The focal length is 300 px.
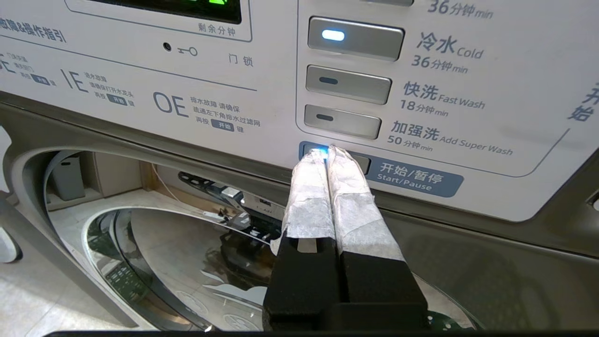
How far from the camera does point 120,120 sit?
17.4cm

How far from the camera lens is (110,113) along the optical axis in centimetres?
17.5

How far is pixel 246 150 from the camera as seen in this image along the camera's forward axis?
163mm
